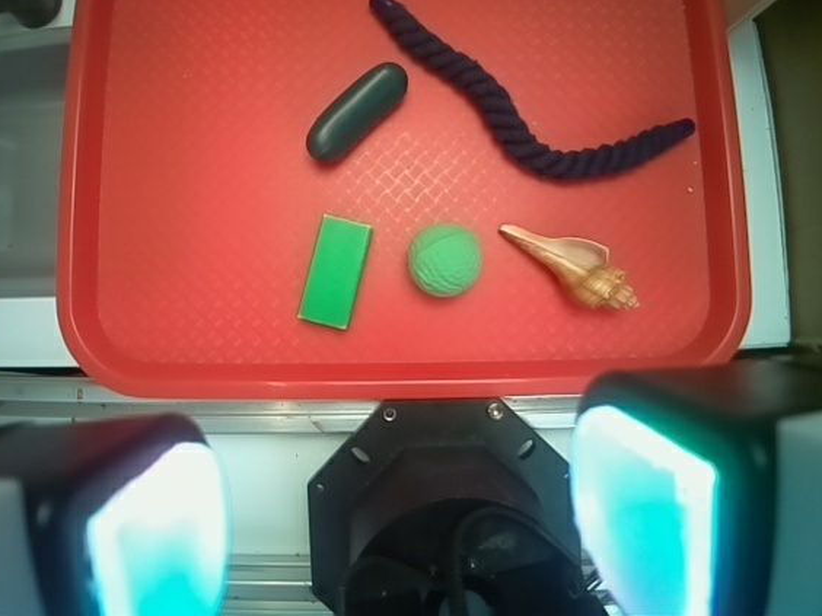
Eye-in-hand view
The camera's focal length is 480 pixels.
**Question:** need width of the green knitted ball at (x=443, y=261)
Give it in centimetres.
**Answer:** 3.9

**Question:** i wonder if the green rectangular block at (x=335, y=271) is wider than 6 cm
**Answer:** no

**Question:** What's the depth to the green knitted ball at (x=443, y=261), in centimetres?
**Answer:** 25.4

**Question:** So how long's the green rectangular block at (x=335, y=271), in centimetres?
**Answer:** 6.2

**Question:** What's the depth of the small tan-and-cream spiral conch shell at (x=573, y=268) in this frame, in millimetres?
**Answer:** 271

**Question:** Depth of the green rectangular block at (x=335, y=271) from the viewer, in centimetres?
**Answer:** 27.7

